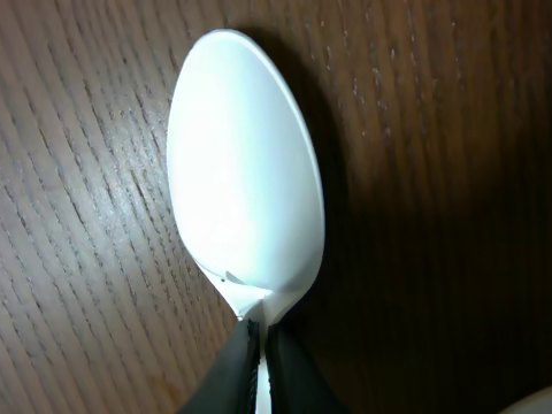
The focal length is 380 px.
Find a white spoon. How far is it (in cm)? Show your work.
Position in the image: (242, 165)
Edge pixels: (217, 30), (269, 324)
Size in pixels = sqrt((269 - 217)^2 + (324 - 30)^2) = 299 px
Actual size ≈ 6.5 cm
Depth = focal length * actual size / size in pixels = 380 * 6.5 / 299 = 8.3 cm
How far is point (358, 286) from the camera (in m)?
0.089
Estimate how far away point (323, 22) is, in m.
0.072
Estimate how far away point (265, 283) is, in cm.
8.5
